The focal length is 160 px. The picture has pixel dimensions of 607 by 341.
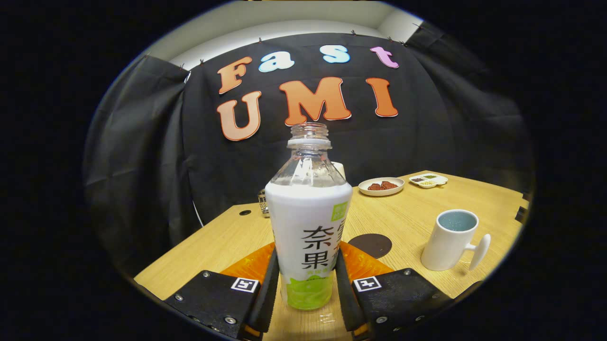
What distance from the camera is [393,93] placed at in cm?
70.7

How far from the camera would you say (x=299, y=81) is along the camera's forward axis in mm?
701

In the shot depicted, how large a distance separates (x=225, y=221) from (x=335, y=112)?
2.527ft

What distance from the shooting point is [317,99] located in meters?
0.713

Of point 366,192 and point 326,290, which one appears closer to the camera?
point 326,290

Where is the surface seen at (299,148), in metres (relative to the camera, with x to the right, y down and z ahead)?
(-0.005, -0.021, 0.098)

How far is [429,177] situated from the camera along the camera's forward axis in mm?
567

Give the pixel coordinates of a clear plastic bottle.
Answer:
(307, 222)

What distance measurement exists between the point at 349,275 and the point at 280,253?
54mm

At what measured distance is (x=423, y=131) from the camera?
0.743 metres

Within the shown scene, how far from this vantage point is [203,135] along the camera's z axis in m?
0.747

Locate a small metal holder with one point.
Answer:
(262, 201)

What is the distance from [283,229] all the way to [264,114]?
797mm

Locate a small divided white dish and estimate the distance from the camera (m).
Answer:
[428,180], 0.530 m

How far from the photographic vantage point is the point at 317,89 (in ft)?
2.315

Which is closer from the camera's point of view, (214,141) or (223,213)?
(223,213)

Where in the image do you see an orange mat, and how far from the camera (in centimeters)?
(249, 266), 9.0 centimeters

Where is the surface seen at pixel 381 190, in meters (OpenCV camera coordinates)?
(0.283, 0.060, 0.550)

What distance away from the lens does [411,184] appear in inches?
21.99

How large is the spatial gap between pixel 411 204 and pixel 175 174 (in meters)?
1.075

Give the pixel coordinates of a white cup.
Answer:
(449, 240)

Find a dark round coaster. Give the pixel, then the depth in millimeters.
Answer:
[370,245], 257 millimeters

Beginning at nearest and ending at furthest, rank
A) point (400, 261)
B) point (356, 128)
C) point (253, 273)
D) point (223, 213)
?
point (253, 273) → point (400, 261) → point (223, 213) → point (356, 128)
